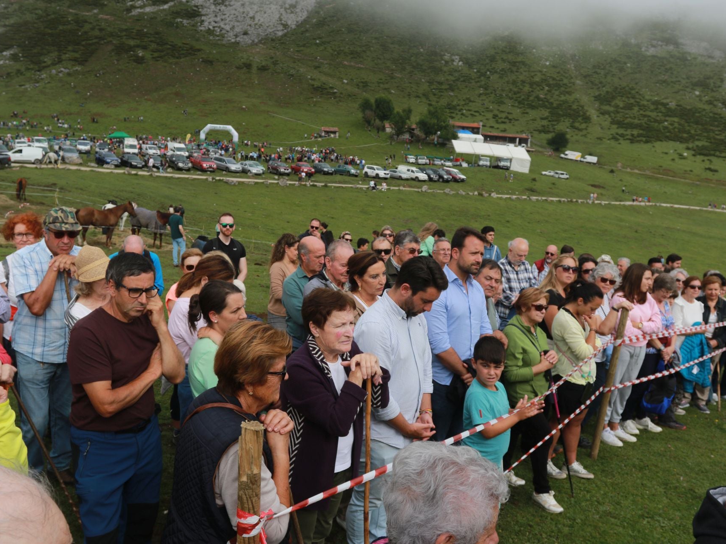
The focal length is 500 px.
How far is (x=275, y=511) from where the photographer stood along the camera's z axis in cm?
250

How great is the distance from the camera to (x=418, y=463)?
2213 millimetres

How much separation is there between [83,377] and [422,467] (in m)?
2.17

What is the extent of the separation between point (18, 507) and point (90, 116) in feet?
285

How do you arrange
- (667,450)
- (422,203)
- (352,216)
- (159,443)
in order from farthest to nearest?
(422,203), (352,216), (667,450), (159,443)

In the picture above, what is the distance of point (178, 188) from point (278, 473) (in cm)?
3160

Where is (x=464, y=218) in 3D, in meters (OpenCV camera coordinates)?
(7.35, -3.88, 36.48)

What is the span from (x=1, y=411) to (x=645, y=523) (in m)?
6.06

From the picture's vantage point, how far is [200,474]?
7.98 ft

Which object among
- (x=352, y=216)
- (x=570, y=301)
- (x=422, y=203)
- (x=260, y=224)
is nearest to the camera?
(x=570, y=301)

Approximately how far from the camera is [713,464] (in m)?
7.00

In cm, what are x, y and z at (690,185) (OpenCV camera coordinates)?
(4502, -1190, 6936)

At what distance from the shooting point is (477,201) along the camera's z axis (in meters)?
42.9

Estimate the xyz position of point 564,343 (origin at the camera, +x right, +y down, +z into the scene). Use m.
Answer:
(2.37, 0.84, 5.93)

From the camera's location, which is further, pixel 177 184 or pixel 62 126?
pixel 62 126

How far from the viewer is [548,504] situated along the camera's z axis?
5.34 meters

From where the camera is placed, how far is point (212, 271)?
190 inches

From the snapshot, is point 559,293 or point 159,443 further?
point 559,293

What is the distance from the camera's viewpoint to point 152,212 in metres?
20.7

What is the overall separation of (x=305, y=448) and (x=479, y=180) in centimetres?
5470

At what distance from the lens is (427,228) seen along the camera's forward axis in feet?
36.2

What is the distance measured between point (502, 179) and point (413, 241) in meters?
53.3

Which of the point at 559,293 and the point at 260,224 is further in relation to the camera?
the point at 260,224
